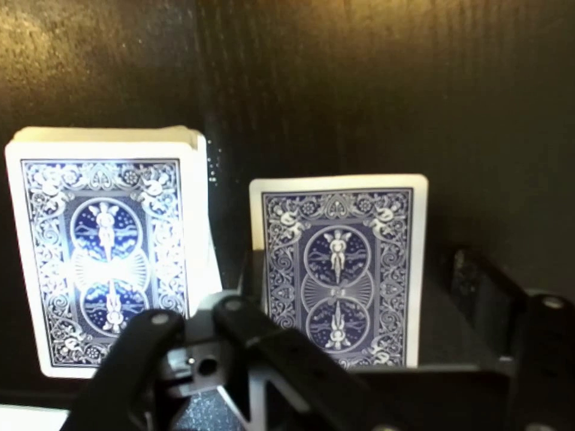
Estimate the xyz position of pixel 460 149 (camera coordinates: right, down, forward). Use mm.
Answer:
(61, -23, 156)

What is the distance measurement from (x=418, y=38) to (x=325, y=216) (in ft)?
0.223

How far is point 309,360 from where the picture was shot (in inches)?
3.52

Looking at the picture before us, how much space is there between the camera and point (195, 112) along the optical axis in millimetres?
153

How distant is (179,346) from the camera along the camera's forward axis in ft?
0.349

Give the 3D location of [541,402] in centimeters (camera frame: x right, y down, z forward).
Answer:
(4.3, 3.2, 7.5)

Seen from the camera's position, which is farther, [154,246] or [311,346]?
[154,246]

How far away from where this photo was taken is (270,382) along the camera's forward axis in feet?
0.313

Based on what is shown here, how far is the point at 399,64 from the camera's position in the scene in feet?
0.488

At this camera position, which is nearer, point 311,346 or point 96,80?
point 311,346

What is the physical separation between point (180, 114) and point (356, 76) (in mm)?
62

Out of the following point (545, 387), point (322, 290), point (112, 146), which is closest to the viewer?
point (545, 387)

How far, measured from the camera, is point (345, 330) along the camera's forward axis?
0.174 meters

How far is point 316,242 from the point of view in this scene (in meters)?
0.164

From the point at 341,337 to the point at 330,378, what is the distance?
0.308 ft

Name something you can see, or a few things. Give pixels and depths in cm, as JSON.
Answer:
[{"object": "blue-backed playing card", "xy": [339, 269], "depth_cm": 16.7}]

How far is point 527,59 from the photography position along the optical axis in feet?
0.487

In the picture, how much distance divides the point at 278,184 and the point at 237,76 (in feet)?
0.131
